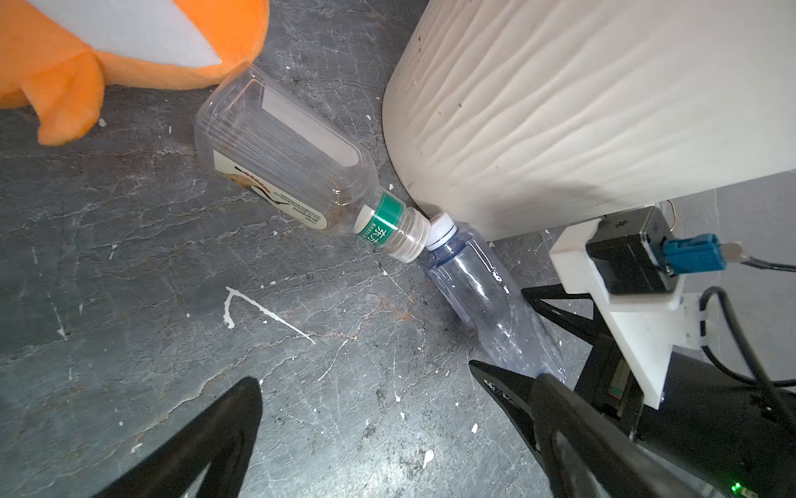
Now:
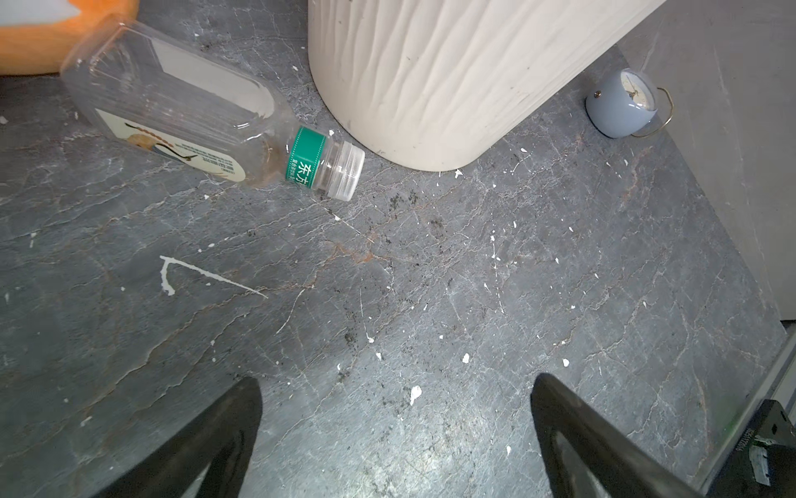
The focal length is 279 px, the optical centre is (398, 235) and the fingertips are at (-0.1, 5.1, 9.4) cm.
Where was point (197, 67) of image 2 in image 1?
[310, 127]
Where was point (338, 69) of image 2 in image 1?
[419, 143]
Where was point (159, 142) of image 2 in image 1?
[258, 186]
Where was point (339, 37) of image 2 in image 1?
[434, 122]
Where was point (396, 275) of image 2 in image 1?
[428, 337]
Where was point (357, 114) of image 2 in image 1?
[424, 182]
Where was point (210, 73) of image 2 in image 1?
[321, 135]
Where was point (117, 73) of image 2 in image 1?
[237, 119]
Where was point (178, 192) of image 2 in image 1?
[251, 224]
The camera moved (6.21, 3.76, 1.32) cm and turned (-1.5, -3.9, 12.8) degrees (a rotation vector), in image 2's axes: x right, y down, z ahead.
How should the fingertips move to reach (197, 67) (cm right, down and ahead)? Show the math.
In image 1: (310, 127)
Lens distortion: small
Without the rotation = (310, 127) rotated by (1.5, 3.9, -12.8) degrees = (308, 141)
Shift in x = 308 − 197 = 111 px
Pixels from centre = 308 − 398 = -90 px
Depth = (focal length × move right − pixels from centre × move ahead) ÷ shift = (279 × 6.21 − (-90) × 1.32) ÷ 111 = (1732.59 − (-118.8)) ÷ 111 = 1851.39 ÷ 111 = 16.7 cm
Right of the camera ≈ -12.1 cm
Down from the camera ≈ -9.4 cm
From the fingertips = (right, down, depth) − fingertips = (-12.1, -9.4, 16.7) − (-0.1, 5.1, 9.4) = (-12.0, -14.5, 7.3) cm
Between the fingers? no
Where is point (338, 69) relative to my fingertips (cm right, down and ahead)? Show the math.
In image 1: (419, 143)
Lens distortion: small
Without the rotation = (419, 143) rotated by (1.5, 3.9, -12.8) degrees = (416, 130)
Shift in x = 416 − 338 = 78 px
Pixels from centre = 416 − 398 = 18 px
Depth = (focal length × move right − pixels from centre × move ahead) ÷ shift = (279 × 6.21 − 18 × 1.32) ÷ 78 = (1732.59 − 23.76) ÷ 78 = 1708.83 ÷ 78 = 21.9 cm
Right of the camera ≈ -4.7 cm
Down from the camera ≈ -12.1 cm
From the fingertips = (right, down, depth) − fingertips = (-4.7, -12.1, 21.9) − (-0.1, 5.1, 9.4) = (-4.6, -17.2, 12.5) cm
Between the fingers? no
